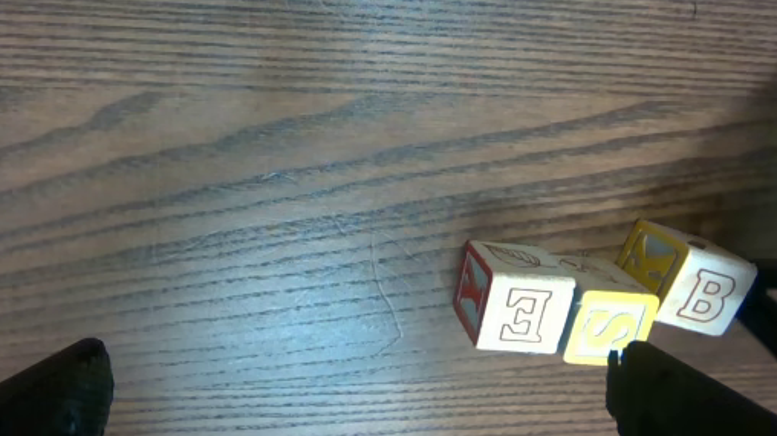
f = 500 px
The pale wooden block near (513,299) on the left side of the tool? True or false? False
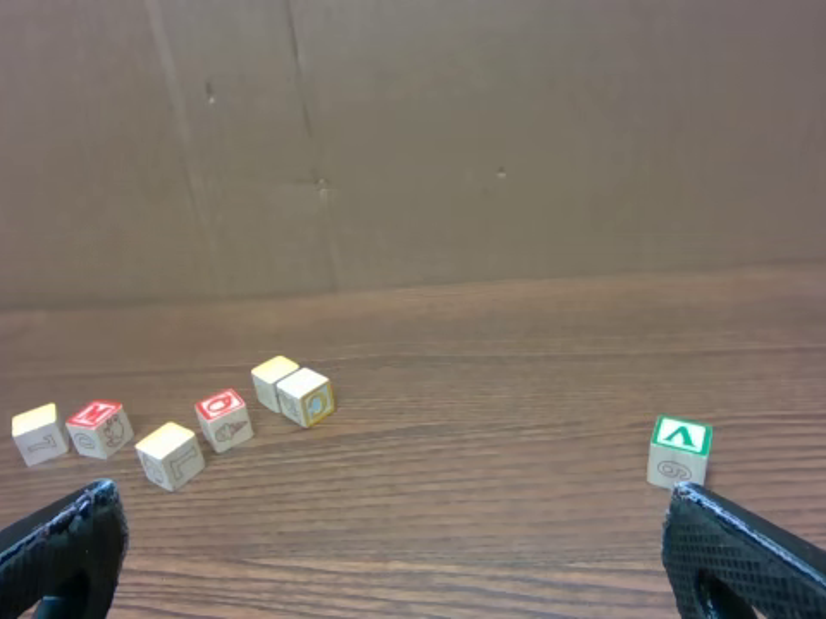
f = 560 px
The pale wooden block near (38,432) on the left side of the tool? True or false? True
